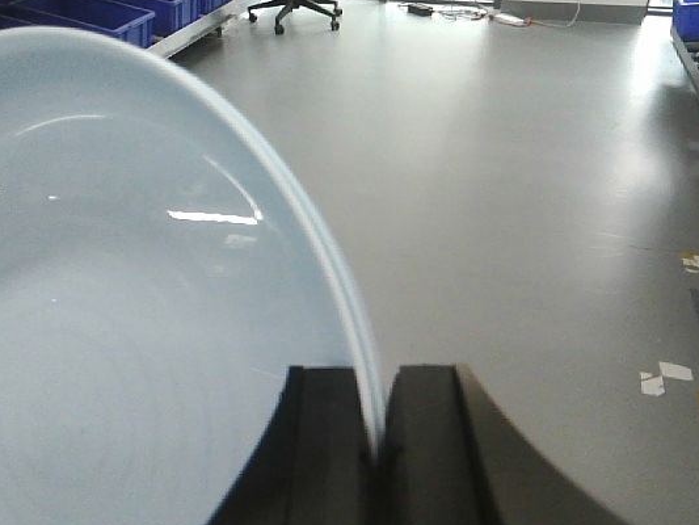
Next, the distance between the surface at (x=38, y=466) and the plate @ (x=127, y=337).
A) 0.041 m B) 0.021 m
A) 0.041 m
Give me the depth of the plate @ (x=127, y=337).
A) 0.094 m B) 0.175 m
B) 0.175 m
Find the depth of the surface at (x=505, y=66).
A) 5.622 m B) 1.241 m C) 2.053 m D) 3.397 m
D) 3.397 m
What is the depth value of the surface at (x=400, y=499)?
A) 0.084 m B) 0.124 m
A) 0.084 m
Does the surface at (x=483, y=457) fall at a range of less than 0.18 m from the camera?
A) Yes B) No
A) Yes
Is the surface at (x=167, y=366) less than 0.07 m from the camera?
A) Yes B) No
B) No
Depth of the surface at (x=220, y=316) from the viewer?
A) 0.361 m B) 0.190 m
B) 0.190 m
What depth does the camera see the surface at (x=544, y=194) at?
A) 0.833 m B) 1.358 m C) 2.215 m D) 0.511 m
C) 2.215 m
